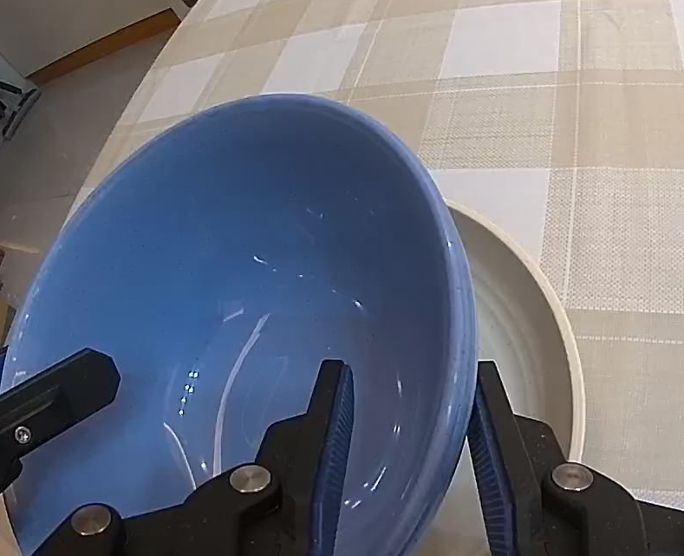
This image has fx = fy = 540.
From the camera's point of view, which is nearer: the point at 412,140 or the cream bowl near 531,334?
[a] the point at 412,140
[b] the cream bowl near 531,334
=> [b] the cream bowl near 531,334
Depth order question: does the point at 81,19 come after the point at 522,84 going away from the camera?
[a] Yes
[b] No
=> [a] Yes
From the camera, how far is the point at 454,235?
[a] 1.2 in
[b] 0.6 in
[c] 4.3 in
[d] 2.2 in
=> [c] 4.3 in
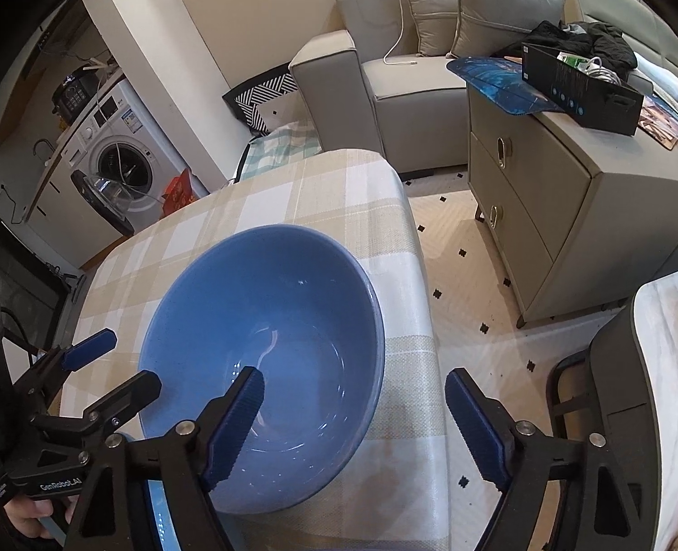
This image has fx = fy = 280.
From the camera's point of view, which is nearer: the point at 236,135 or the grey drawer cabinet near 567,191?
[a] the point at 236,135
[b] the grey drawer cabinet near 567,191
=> [b] the grey drawer cabinet near 567,191
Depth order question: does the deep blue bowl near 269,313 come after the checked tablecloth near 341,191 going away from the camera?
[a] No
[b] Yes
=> [a] No
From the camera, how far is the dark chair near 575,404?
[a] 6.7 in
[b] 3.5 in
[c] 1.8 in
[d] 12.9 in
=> [d] 12.9 in
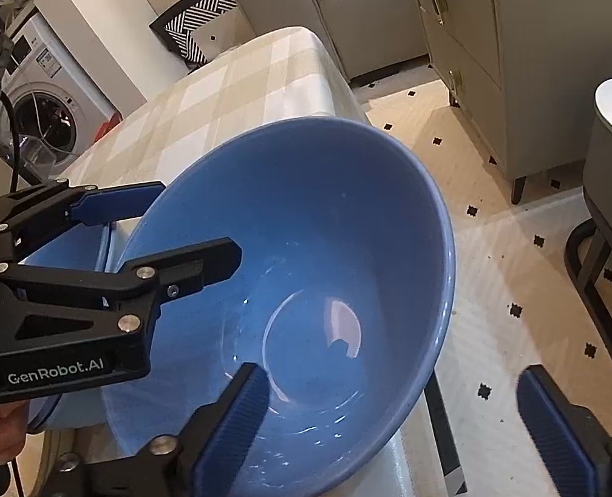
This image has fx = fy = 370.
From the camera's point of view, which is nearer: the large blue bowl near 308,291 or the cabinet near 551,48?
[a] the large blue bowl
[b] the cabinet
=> [a] the large blue bowl
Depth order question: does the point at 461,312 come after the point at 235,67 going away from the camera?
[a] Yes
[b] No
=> [a] Yes
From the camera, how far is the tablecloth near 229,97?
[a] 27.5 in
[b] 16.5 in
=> [b] 16.5 in
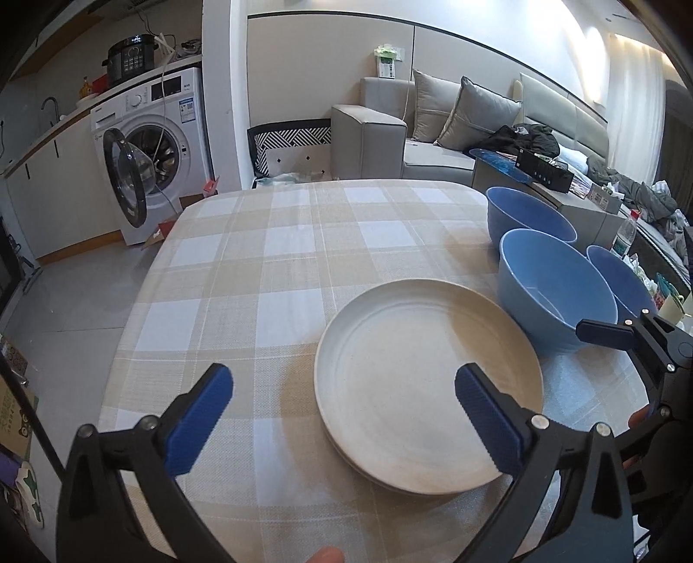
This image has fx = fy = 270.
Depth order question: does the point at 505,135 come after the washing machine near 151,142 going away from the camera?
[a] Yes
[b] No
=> [a] Yes
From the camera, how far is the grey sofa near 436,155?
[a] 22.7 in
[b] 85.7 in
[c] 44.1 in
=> [c] 44.1 in
